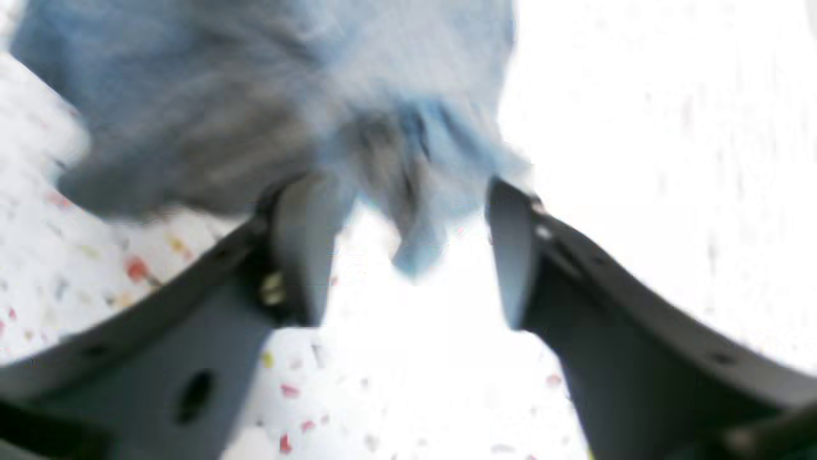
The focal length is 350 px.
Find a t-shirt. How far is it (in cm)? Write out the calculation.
Location: (255, 96)
Edge pixels: (90, 137), (500, 137)
Apparent span = 500 - 90 = 410 px
Real span: about 28.0 cm
Depth = focal length * real span / apparent span = 350 * 28.0 / 410 = 23.9 cm
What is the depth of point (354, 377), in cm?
24.7
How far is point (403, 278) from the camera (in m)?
0.254
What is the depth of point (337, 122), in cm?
24.5
